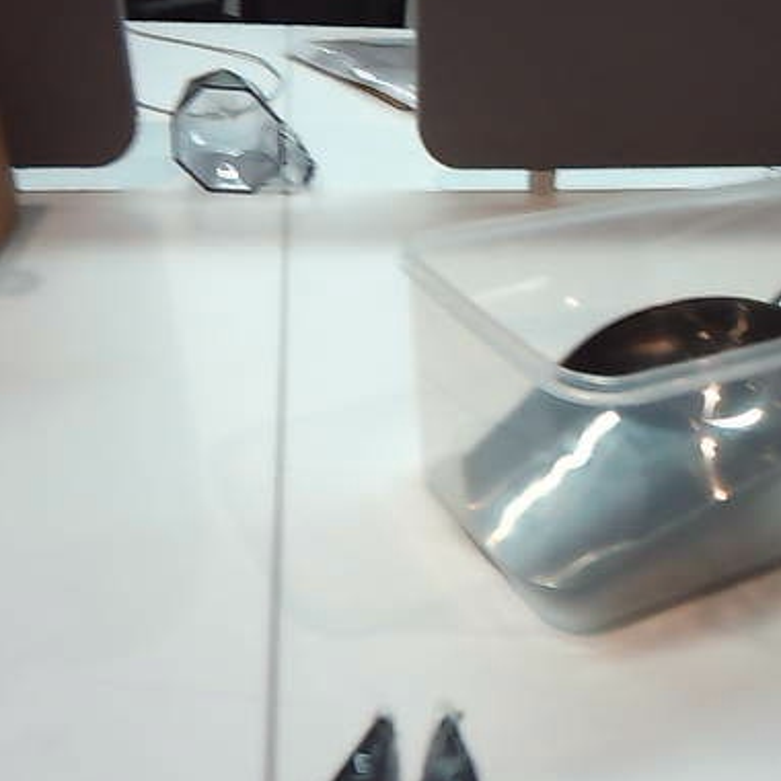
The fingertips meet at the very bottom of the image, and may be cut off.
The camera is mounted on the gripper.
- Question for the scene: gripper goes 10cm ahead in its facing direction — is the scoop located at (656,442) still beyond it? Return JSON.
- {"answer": true}
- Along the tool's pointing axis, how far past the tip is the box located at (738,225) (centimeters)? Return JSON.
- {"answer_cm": 37.0}
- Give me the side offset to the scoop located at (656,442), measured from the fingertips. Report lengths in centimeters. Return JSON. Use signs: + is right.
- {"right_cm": 5.5}
